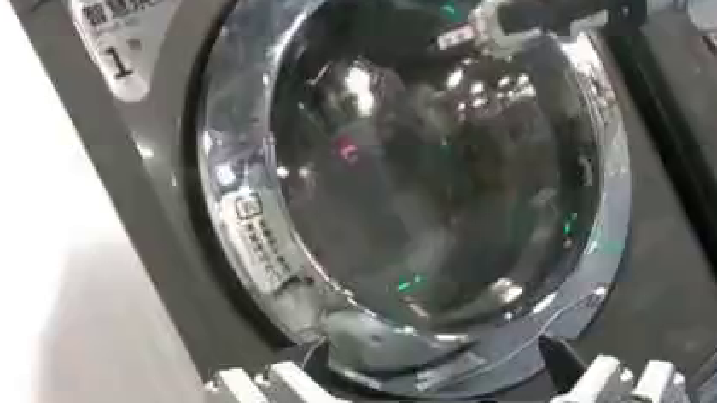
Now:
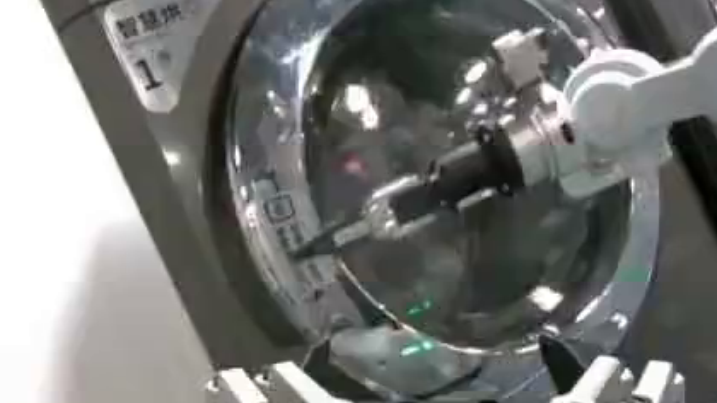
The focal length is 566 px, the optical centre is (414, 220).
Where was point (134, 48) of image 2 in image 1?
[102, 35]
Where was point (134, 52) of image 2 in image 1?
[102, 39]
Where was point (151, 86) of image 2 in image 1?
[121, 74]
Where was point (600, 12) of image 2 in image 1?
hidden
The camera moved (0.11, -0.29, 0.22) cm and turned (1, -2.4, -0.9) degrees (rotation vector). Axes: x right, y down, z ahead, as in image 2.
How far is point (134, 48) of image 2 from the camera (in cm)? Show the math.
Match in image 1: (102, 35)
Lens distortion: small
Without the rotation = (102, 35) rotated by (-1, 2.4, 0.9) degrees = (137, 45)
Parallax in x = 137 - 134 = 3 px, too small to triangulate
Depth by eye ~ 57.8 cm
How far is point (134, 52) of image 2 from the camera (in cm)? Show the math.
Match in image 1: (102, 39)
Lens distortion: small
Without the rotation = (102, 39) rotated by (-1, 2.4, 0.9) degrees = (137, 49)
Parallax in x = 137 - 134 = 3 px, too small to triangulate
Depth by eye ~ 57.7 cm
